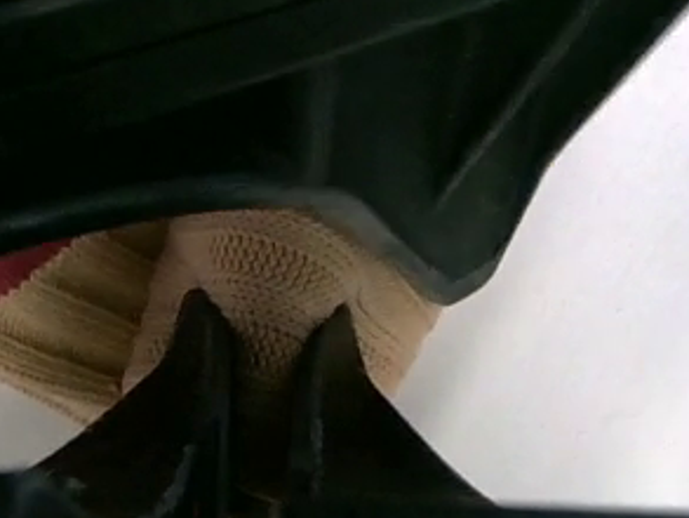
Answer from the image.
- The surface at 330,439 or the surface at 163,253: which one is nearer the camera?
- The surface at 330,439.
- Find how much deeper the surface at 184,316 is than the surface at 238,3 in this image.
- 2.7 inches.
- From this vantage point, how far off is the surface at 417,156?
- 4.3 inches.
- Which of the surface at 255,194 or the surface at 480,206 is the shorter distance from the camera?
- The surface at 255,194.
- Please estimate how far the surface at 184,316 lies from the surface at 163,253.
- 1.0 inches.
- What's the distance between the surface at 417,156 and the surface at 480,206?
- 0.9 inches.
